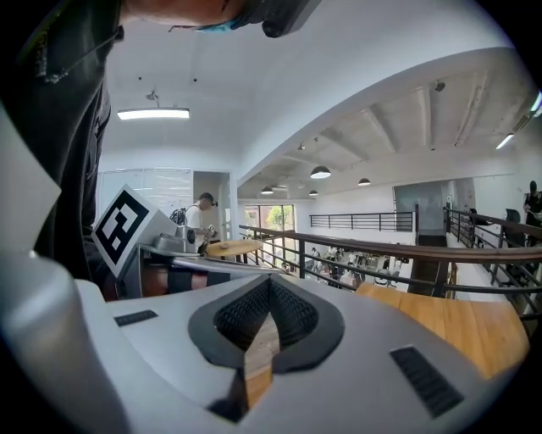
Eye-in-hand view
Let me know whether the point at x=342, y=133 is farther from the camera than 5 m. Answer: No
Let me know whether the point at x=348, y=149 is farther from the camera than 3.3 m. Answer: Yes
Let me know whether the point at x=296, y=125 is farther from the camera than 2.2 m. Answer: No
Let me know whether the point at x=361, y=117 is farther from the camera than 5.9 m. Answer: No
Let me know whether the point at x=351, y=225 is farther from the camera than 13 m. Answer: No
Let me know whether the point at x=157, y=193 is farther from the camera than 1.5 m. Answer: Yes
